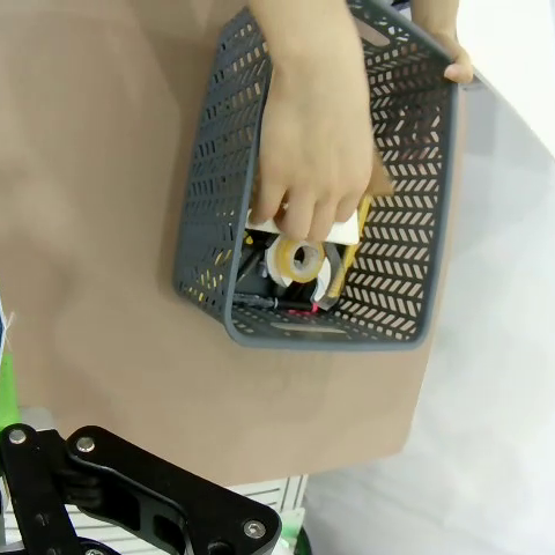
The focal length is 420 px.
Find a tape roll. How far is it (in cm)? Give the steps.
Location: (293, 260)
Edge pixels: (266, 259), (320, 267)
Size in the image = √((320 − 266)² + (267 − 259)²) = 55 px
Physical size ≈ 5.1 cm
Depth = focal length × physical size ÷ size in the image = 420 × 5.1 ÷ 55 = 38.9 cm
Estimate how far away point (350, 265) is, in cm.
42.8
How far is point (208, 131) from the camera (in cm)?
33.3
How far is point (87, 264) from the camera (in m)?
0.367
